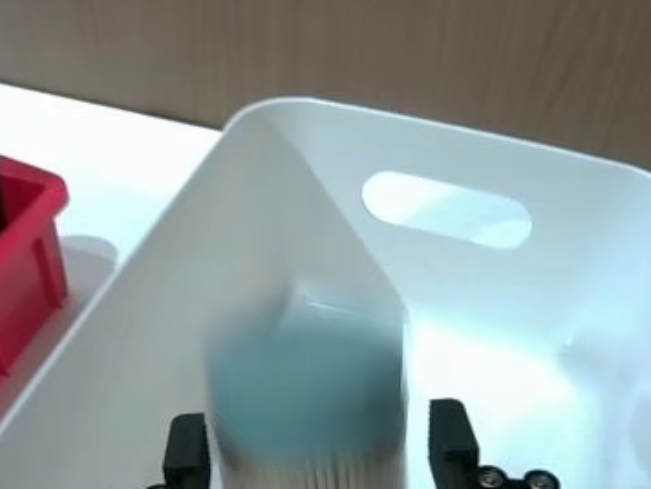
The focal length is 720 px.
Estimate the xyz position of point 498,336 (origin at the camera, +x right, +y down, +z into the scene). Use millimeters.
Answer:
(87, 46, 369)

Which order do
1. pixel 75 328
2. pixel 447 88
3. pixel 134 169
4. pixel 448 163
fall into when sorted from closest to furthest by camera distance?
pixel 75 328 < pixel 448 163 < pixel 447 88 < pixel 134 169

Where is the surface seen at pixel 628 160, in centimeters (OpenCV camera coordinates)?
(18.3, -5.1, 43.9)

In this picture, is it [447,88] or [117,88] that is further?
[117,88]

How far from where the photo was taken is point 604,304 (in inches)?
13.11

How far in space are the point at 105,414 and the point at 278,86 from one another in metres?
0.286

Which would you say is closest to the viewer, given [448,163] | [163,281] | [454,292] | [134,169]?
[163,281]

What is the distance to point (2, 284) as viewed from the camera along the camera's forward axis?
1.046ft

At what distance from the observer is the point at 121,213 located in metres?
0.439

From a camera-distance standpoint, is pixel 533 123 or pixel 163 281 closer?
pixel 163 281

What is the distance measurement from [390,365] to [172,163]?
35.2cm

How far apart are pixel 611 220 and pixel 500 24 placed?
0.147 metres

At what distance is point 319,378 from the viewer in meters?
0.151

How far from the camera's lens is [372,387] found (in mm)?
151

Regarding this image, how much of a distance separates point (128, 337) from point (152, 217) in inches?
7.74

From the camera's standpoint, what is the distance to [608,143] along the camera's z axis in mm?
435

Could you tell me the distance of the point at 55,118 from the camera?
50.8cm

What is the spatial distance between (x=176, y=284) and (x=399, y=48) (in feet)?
0.746

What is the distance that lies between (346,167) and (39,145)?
0.837 feet

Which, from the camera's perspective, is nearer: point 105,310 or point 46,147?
point 105,310

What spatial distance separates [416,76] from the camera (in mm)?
440

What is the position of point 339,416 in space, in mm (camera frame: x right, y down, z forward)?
(3, 35, 148)

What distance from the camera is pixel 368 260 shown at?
0.371m
